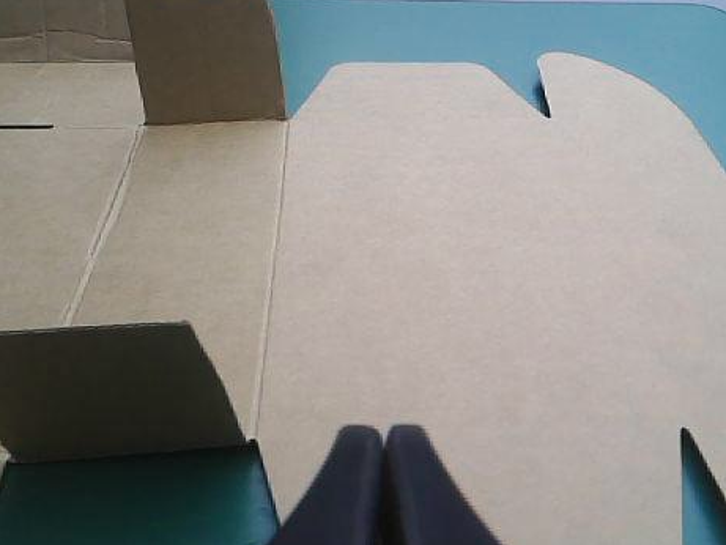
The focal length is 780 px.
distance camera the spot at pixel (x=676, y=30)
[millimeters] 674 millimeters.
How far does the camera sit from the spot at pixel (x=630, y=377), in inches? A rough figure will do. 14 inches.
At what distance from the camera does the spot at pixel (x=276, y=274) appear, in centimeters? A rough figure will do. 42 centimeters.
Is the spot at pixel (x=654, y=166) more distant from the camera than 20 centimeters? Yep.
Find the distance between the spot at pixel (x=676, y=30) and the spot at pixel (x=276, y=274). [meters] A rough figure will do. 0.46 meters.
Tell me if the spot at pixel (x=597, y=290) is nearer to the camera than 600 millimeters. Yep.
